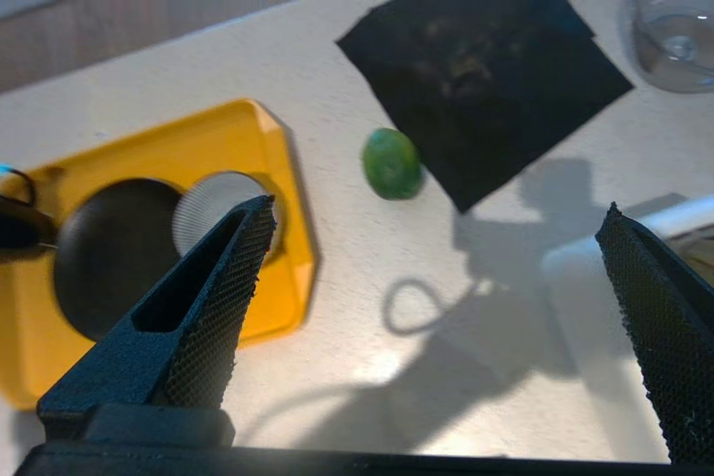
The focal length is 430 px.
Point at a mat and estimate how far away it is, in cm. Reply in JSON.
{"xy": [480, 80], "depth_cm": 48.8}
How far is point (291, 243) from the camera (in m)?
0.470
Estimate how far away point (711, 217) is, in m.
0.301
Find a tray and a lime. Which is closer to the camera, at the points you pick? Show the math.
Tray: at (11, 357), depth ≈ 51.4 cm
Lime: at (392, 164), depth ≈ 44.0 cm
Compare the depths: 44.0 < 51.4
Answer: lime
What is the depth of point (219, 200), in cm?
47.9
